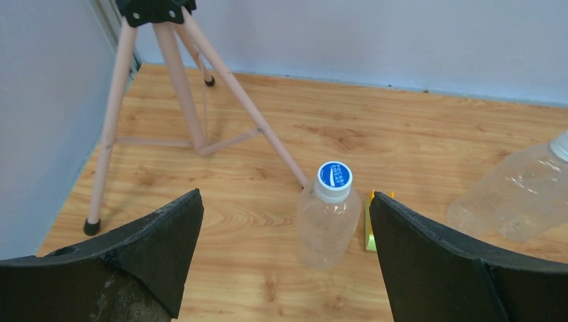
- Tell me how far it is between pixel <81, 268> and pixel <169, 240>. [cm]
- ~4.8 centimeters
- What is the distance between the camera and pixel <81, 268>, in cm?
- ~6.0 centimeters
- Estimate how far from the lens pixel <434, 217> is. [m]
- ~0.456 meters
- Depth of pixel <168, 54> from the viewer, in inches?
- ~12.1 inches
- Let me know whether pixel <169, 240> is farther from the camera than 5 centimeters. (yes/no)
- yes
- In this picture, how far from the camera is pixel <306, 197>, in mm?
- ~272 millimeters
